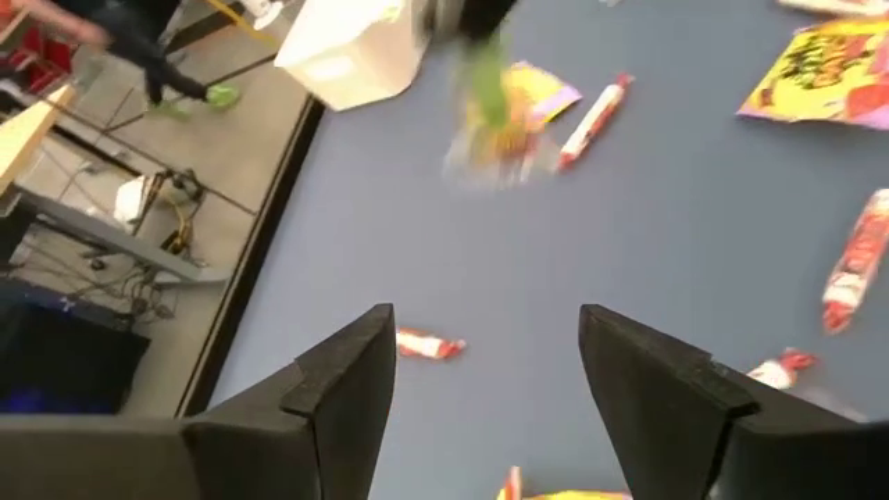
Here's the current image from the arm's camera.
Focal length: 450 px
lateral correction for the yellow packet at x=825, y=82:
Right
the yellow packet at x=825, y=82 z distance from camera:
0.243 meters
